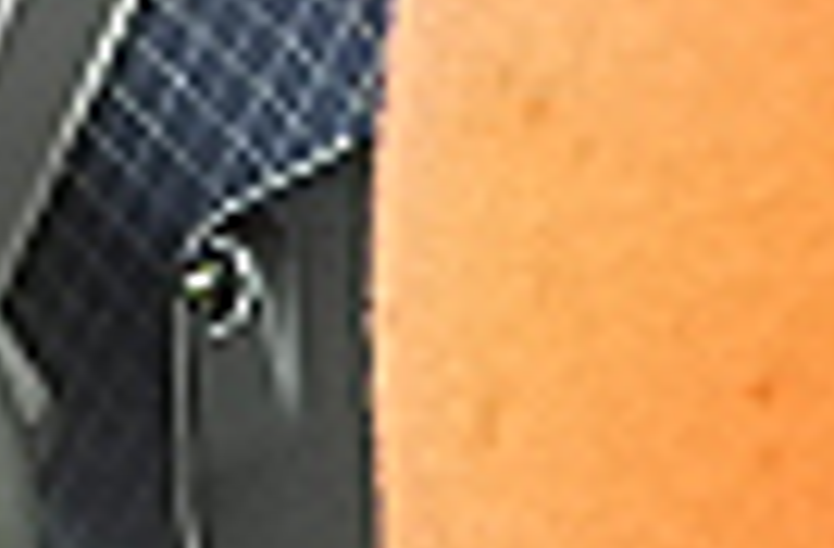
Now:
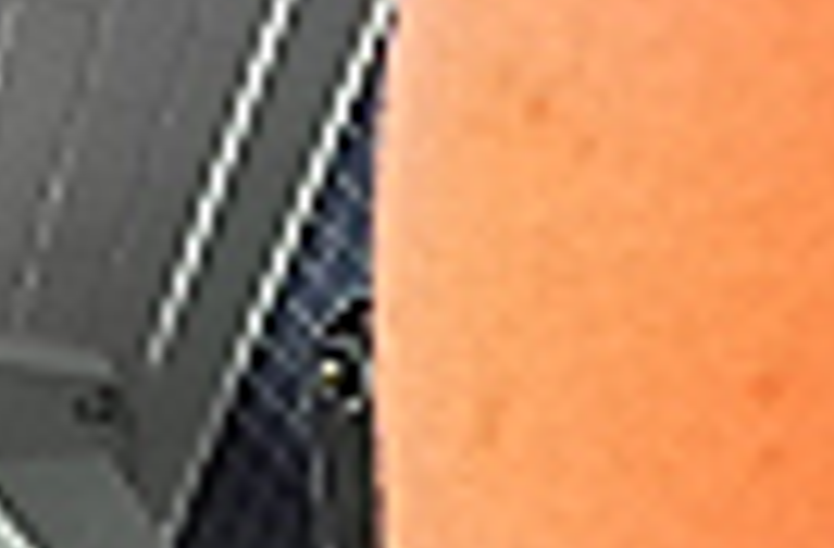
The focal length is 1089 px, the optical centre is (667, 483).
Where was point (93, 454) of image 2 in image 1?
out of view
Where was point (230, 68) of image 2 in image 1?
out of view
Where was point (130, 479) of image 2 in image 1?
out of view
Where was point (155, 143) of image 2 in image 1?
out of view
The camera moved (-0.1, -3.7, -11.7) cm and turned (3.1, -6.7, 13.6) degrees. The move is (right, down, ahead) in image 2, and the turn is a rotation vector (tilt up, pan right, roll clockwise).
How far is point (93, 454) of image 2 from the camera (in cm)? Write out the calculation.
Match in image 1: out of view, so can't triangulate
Estimated depth ≈ 124.4 cm
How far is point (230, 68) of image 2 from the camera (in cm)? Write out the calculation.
Match in image 1: out of view, so can't triangulate
Estimated depth ≈ 118.5 cm
